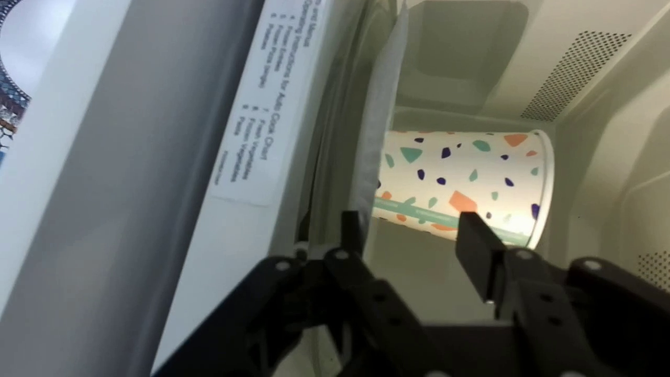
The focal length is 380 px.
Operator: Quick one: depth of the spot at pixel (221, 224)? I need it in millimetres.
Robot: about 142 mm
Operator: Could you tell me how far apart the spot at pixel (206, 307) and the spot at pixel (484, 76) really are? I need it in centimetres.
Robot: about 35.3 cm
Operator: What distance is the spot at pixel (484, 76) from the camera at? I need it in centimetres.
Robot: about 38.5 cm
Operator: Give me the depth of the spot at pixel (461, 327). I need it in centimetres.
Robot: about 9.3 cm
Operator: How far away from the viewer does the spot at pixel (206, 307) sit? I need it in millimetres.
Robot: about 134 mm
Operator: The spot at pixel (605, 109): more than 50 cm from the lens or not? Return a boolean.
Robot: false
